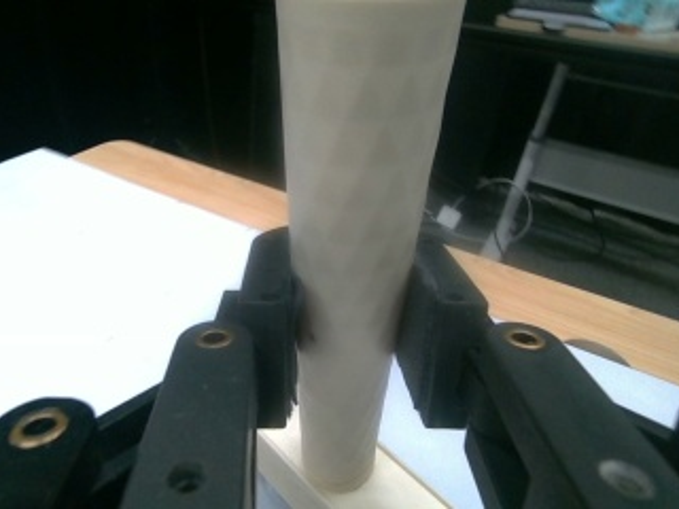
excess range of the spot at [153, 257] relative to the spot at [338, 276]:
257 millimeters
the spot at [567, 198] or the brush handle at [366, 191] farther away:
the spot at [567, 198]
range to the spot at [1, 391]:
233 millimeters
depth of the spot at [622, 160]:
1402 millimeters
estimated depth of the spot at [491, 104]:
1478 millimeters
distance the brush handle at [366, 191] to the spot at [1, 391]:
260 millimeters
depth of the spot at [47, 206]:
379 millimeters
